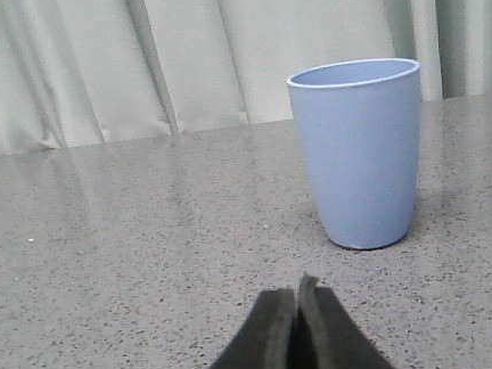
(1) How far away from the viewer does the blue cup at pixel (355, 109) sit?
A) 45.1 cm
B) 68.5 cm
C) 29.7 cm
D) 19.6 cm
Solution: C
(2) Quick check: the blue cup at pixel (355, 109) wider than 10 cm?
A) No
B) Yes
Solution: A
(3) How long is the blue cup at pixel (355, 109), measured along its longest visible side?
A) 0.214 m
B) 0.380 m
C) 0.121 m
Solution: C
